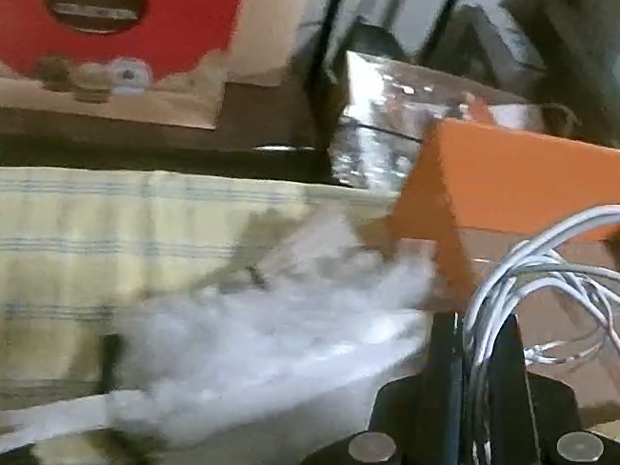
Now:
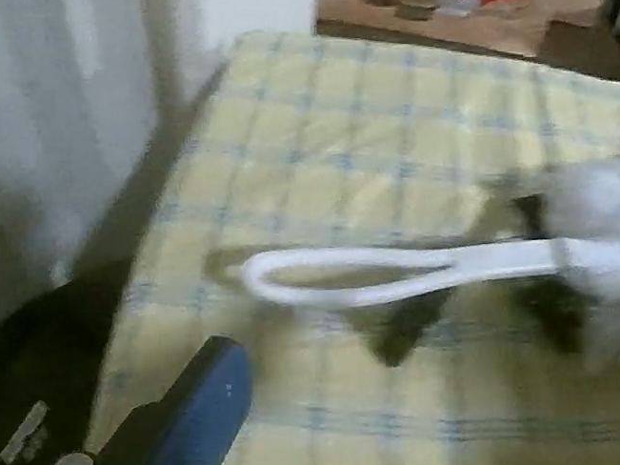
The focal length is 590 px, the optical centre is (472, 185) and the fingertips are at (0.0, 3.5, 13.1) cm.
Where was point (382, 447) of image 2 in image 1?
out of view
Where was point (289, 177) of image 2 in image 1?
out of view
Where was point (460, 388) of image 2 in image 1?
out of view
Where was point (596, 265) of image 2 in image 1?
[152, 415]
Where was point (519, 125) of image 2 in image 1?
[123, 247]
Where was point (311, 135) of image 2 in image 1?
out of view
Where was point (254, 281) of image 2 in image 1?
out of view
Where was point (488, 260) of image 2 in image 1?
[48, 421]
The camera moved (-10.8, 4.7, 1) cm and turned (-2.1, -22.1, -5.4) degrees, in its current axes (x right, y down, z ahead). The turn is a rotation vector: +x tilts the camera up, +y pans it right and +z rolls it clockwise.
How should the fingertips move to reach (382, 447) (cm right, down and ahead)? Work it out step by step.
Match in image 1: out of view, so can't triangulate
Depth by eye ≈ 21.4 cm
Right of the camera ≈ -3.6 cm
Down from the camera ≈ 10.3 cm
From the fingertips = (right, down, depth) - fingertips = (-3.6, 10.3, 21.4) - (0.0, 3.5, 13.1) = (-3.6, 6.8, 8.3) cm
Would the fingertips close on that exact spot? no
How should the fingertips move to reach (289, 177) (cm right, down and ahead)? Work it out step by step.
Match in image 1: out of view, so can't triangulate
Depth by eye ≈ 29.2 cm
Right of the camera ≈ -9.4 cm
Down from the camera ≈ -0.4 cm
From the fingertips = (right, down, depth) - fingertips = (-9.4, -0.4, 29.2) - (0.0, 3.5, 13.1) = (-9.4, -3.9, 16.1) cm
Would the fingertips close on that exact spot? no
